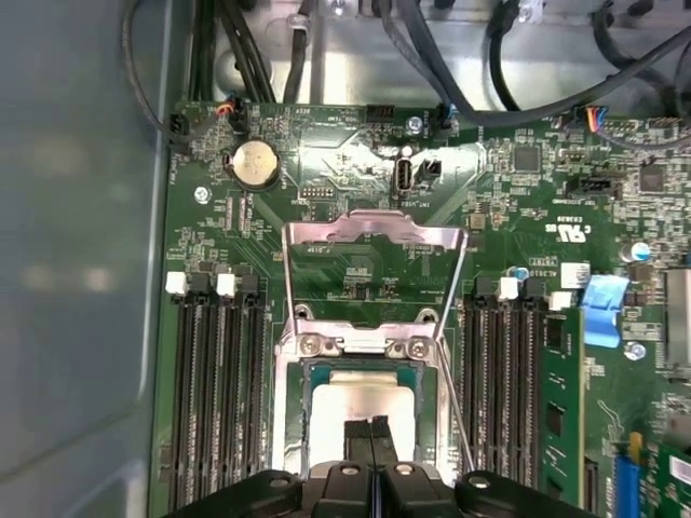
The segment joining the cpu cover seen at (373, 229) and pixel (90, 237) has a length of 0.09 meters.
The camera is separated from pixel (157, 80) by 0.18 meters.
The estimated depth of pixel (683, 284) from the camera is 0.18 meters.
